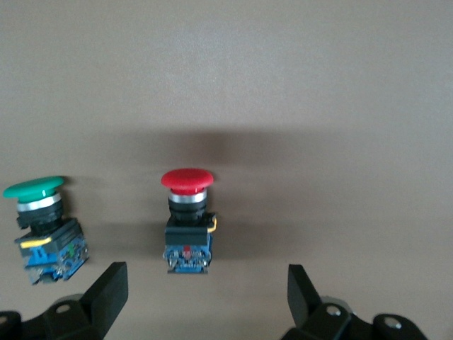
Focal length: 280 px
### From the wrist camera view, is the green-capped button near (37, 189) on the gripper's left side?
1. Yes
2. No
1

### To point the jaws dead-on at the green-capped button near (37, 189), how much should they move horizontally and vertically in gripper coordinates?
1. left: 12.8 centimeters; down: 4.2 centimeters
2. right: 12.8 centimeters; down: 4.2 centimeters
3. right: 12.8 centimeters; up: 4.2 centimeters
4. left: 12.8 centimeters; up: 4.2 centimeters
4

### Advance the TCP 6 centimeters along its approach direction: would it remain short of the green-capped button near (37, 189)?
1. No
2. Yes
1

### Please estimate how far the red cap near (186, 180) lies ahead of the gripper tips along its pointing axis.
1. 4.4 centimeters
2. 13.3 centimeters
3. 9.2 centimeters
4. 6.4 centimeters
1

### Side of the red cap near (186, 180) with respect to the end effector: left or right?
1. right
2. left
2

